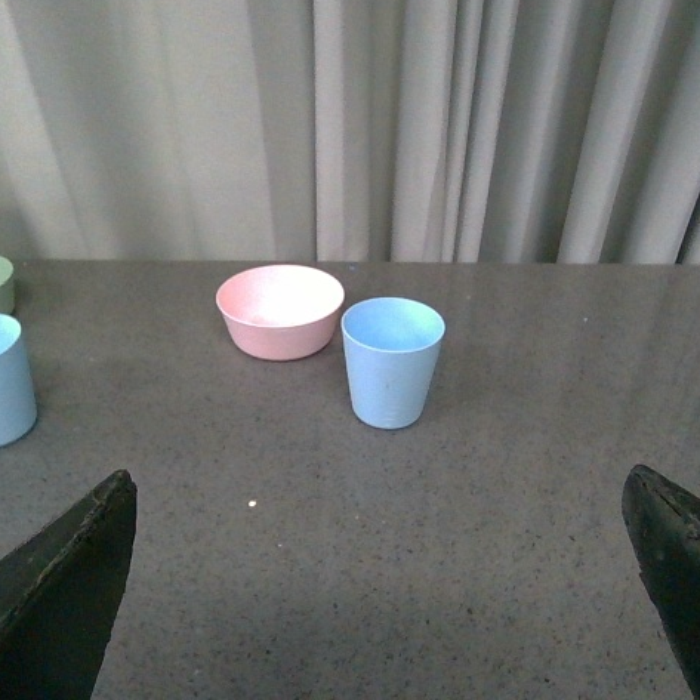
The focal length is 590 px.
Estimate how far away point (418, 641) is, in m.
0.320
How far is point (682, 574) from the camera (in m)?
0.085
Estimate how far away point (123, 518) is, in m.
0.093
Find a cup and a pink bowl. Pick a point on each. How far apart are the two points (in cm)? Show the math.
Cup: at (392, 336), depth ≈ 48.8 cm
Pink bowl: at (280, 308), depth ≈ 61.9 cm
Difference across the image ≈ 10.9 cm
Depth difference = 61.9 - 48.8 = 13.1 cm
Straight-line distance = sqrt(difference across the image^2 + depth difference^2) = sqrt(10.9^2 + 13.1^2) = 17.0 cm
